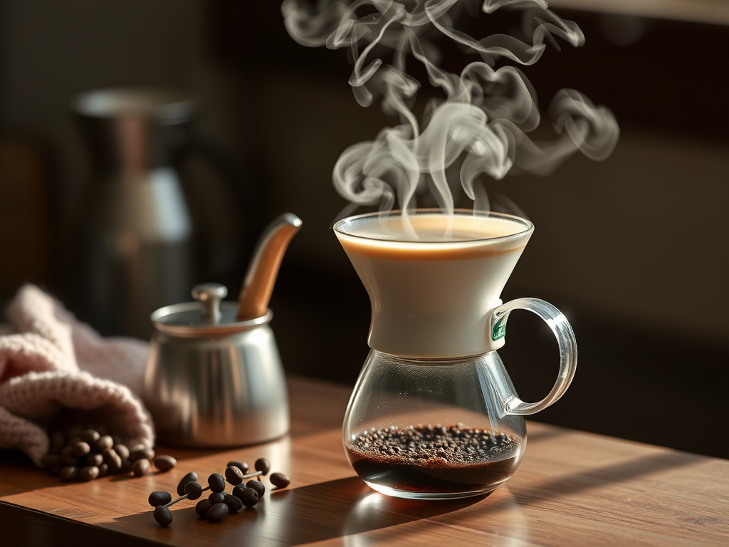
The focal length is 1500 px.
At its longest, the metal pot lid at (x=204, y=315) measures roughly 7.4 cm.
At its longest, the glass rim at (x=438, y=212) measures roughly 10.7 cm.
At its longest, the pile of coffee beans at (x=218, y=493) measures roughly 7.3 cm.
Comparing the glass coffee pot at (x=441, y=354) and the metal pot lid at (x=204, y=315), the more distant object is the metal pot lid.
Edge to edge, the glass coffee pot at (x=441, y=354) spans 10.8 cm.
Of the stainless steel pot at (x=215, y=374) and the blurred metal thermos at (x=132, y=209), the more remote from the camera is the blurred metal thermos.
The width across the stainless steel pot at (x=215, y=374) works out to 9.1 cm.
